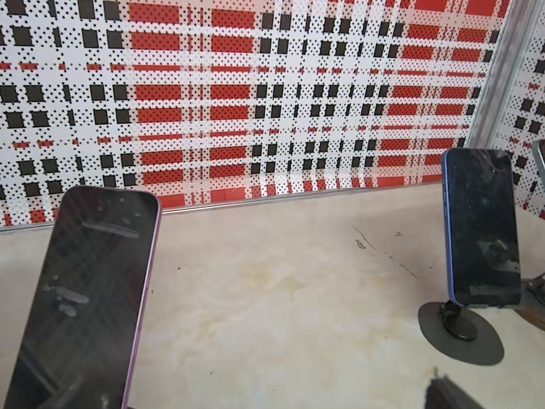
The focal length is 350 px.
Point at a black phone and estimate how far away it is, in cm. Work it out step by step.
Pixel: (477, 175)
Edges: (445, 229), (515, 224)
Size in pixels = √((515 − 445)² + (229 − 224)²) = 70 px
Physical size ≈ 7.4 cm
Distance from the camera = focal length × physical size / size in pixels = 350 × 7.4 / 70 = 37.0 cm
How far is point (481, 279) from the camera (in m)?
0.339
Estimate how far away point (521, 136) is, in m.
0.708
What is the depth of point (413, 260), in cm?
49.4
